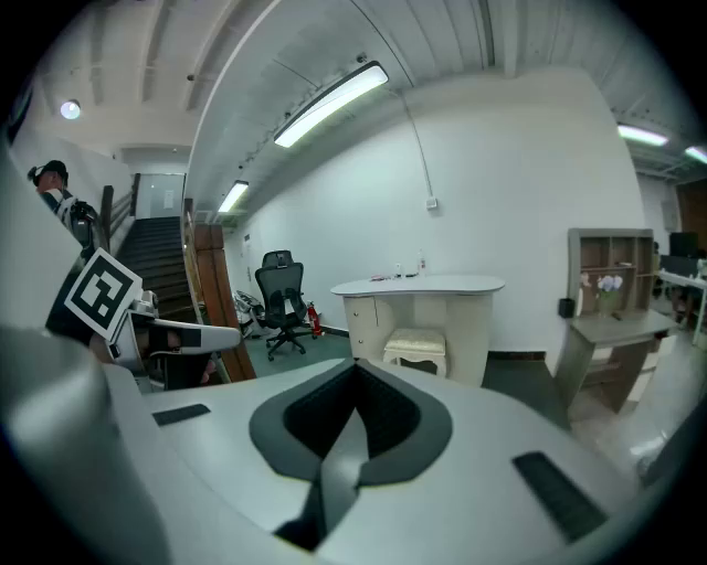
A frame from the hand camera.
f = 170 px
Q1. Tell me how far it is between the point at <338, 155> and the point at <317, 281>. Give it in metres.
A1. 1.52 m

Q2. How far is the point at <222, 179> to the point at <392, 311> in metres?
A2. 3.20 m

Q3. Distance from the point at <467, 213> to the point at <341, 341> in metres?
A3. 1.83 m

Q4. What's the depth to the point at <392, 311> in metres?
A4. 1.20 m

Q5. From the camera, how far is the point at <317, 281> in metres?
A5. 2.09 m

